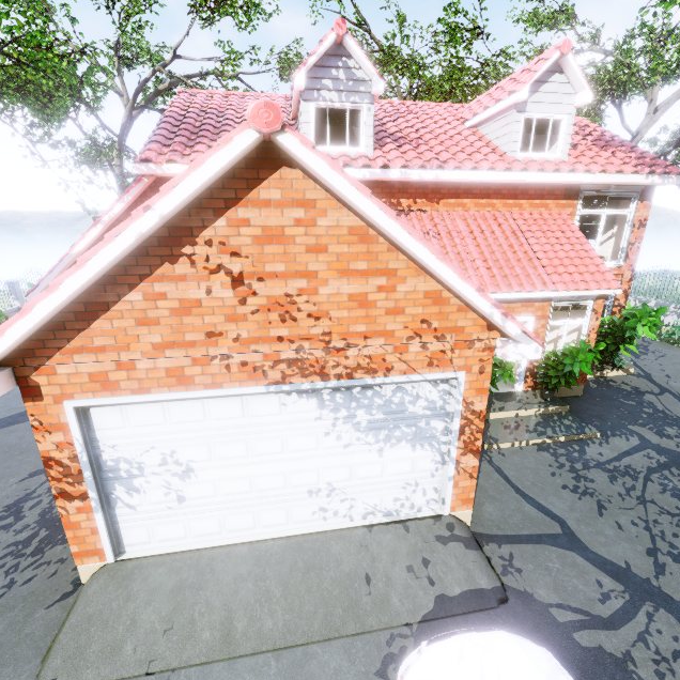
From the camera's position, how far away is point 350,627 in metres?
4.34

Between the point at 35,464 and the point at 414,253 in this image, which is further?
the point at 35,464

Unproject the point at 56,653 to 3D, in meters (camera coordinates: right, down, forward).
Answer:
(-3.35, 3.70, 4.03)

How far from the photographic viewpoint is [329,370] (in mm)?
4558

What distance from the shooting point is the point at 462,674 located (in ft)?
10.5

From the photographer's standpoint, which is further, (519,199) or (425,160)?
(519,199)

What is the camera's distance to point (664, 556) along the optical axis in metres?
5.28

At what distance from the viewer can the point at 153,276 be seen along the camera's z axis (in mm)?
3858

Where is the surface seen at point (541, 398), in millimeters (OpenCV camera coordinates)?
(5606, 1623, 9526)

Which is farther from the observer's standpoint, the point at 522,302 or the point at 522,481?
the point at 522,302

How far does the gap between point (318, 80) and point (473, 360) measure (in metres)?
8.19

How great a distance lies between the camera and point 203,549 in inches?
199

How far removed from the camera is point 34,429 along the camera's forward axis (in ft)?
13.6

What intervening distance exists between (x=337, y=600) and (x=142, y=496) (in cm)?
302

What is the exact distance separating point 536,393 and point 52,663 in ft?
35.7

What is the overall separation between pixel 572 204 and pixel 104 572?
14290 millimetres

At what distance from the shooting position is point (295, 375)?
4.50 m

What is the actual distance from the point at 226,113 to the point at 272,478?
424 inches

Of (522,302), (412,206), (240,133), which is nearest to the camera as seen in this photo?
(240,133)

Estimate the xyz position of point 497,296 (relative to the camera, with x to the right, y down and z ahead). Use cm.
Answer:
(398, -109, 864)

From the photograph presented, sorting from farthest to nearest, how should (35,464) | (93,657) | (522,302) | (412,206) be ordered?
(412,206) → (522,302) → (35,464) → (93,657)

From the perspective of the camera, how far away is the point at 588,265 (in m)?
9.50

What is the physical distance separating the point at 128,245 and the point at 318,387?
8.79ft
